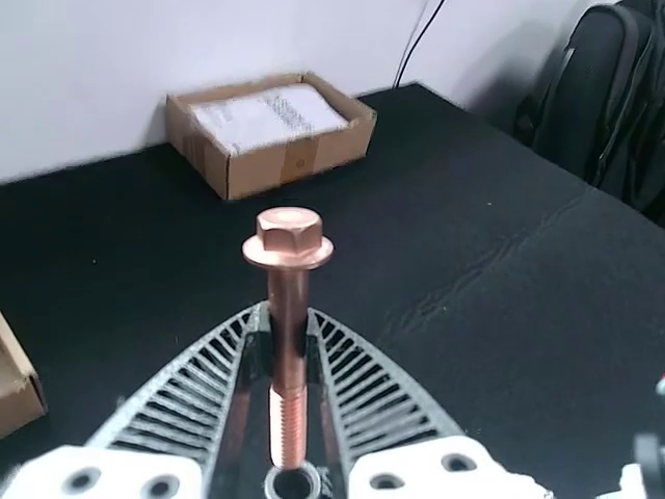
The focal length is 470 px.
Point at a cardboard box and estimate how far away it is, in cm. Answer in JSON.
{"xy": [257, 171], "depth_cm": 42.5}
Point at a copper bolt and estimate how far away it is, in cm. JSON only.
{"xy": [289, 246], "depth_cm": 11.3}
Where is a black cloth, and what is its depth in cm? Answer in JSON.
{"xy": [509, 283], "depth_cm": 42.6}
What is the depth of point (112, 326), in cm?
30.9
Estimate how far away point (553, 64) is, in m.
1.05
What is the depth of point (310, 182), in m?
0.48
